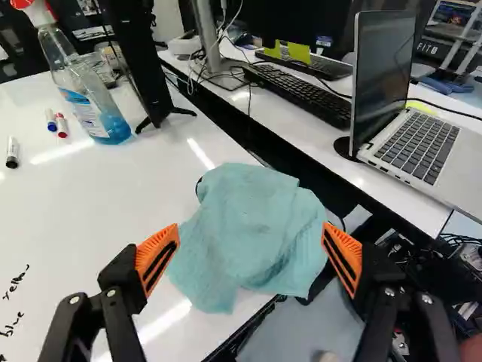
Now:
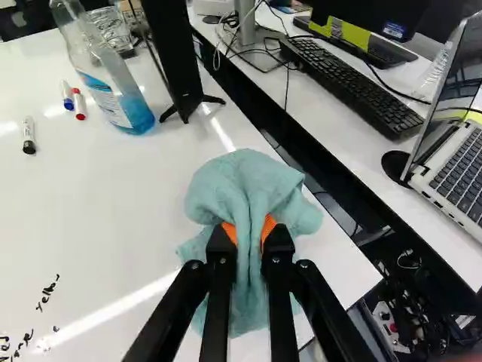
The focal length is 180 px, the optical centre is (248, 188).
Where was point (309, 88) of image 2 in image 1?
[269, 98]
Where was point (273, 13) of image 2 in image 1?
[237, 49]
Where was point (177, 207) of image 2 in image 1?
[149, 196]
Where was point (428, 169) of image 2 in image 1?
[372, 144]
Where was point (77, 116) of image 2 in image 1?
[59, 134]
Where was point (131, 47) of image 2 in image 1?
[113, 80]
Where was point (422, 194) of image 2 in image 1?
[368, 163]
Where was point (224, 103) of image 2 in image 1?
[195, 115]
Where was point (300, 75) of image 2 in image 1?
[260, 90]
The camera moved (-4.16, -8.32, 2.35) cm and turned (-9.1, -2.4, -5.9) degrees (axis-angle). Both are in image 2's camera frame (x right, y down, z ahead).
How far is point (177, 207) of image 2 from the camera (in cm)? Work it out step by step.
Same point in image 1: (149, 196)
Lens distortion: small
Corrected for the turn = (149, 196) rotated by (9.1, 2.4, 5.9) degrees = (159, 158)
Shift in y = 158 - 207 = -49 px
Pixels from centre = 158 - 188 = -30 px
Depth = (focal length * move down - pixels from centre * move ahead) / shift = (180 * (-8.32) - (-30) * 2.35) / (-49) = (-1497.6 - (-70.5)) / (-49) = -1427.1 / (-49) = 29.1 cm
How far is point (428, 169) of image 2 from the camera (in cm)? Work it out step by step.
Same point in image 1: (372, 144)
Lens distortion: too large to triangulate
Depth ~ 31.2 cm
